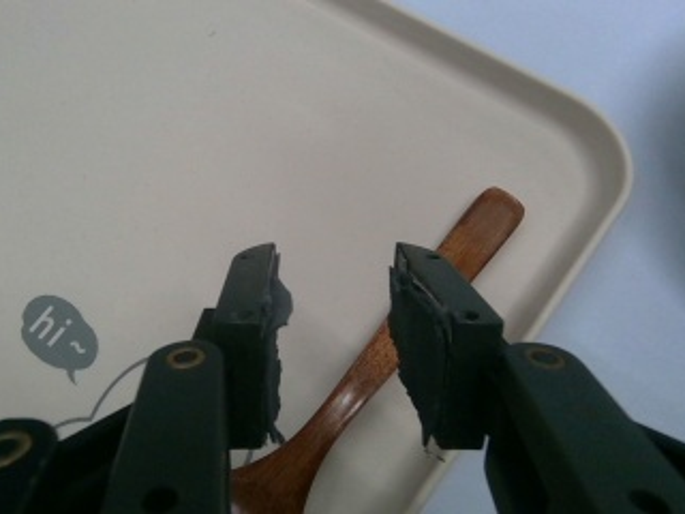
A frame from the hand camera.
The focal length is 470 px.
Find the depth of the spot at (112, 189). 6.6 inches
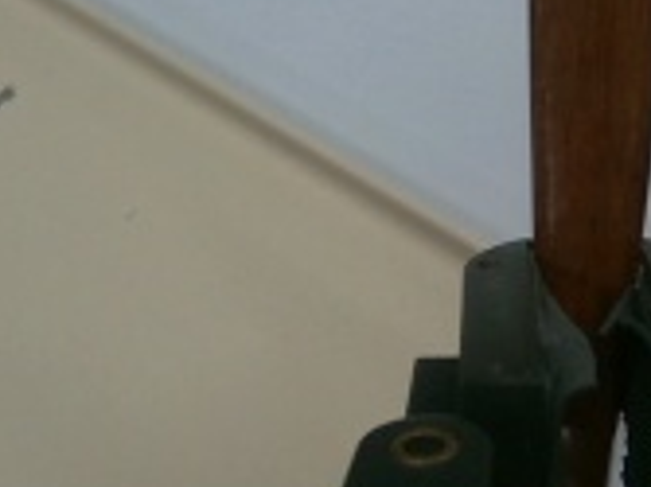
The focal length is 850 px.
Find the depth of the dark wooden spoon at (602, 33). 3.1 inches
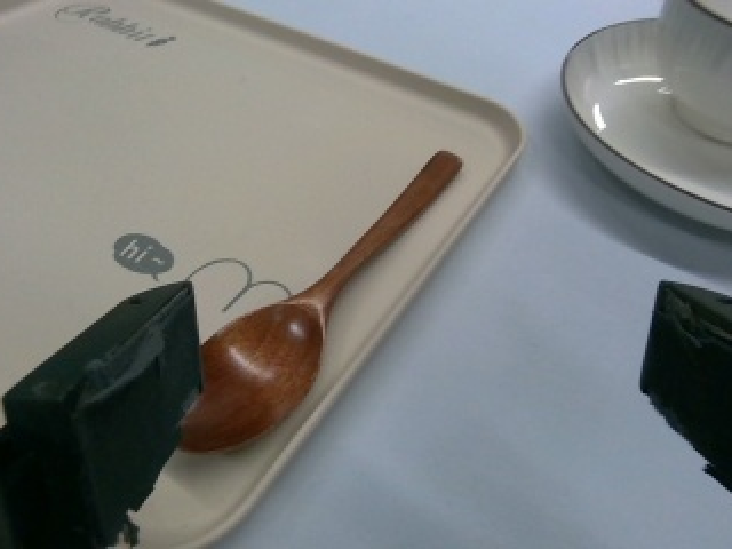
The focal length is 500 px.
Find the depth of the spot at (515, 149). 10.2 inches
